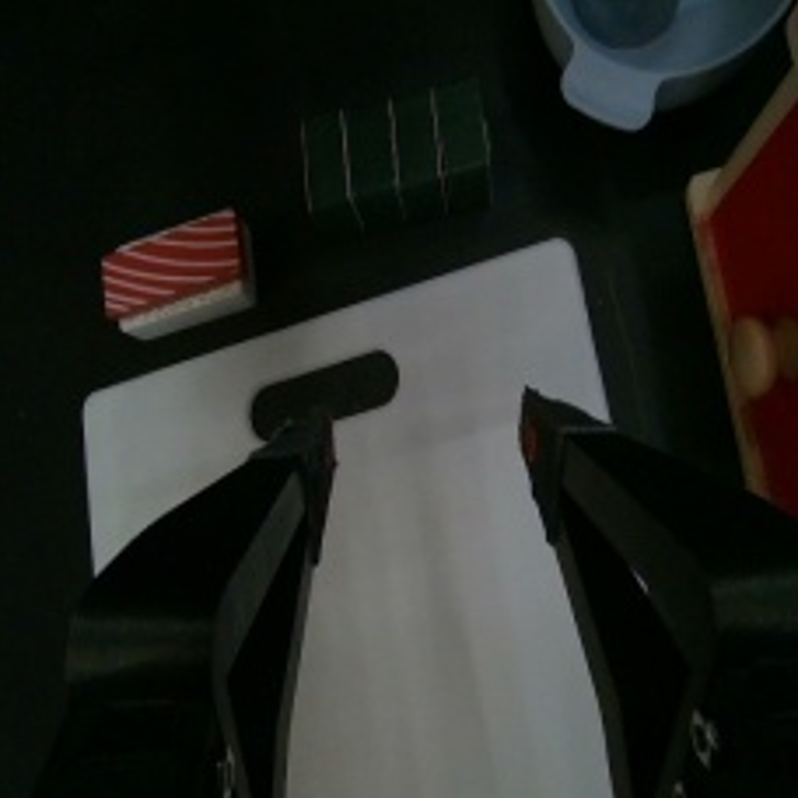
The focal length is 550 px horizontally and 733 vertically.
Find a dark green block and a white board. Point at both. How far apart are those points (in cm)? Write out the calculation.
Dark green block: pixel (460, 110), depth ≈ 24.5 cm
White board: pixel (442, 663), depth ≈ 26.1 cm
Offset in the image plane ≈ 19.2 cm
Depth offset = 26.1 - 24.5 = 1.6 cm
Total distance = √(offset in the image plane² + depth offset²) = √(19.2² + 1.6²) = 19.3 cm
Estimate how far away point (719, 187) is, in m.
0.218
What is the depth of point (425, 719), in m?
0.258
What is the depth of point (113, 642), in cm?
7.0
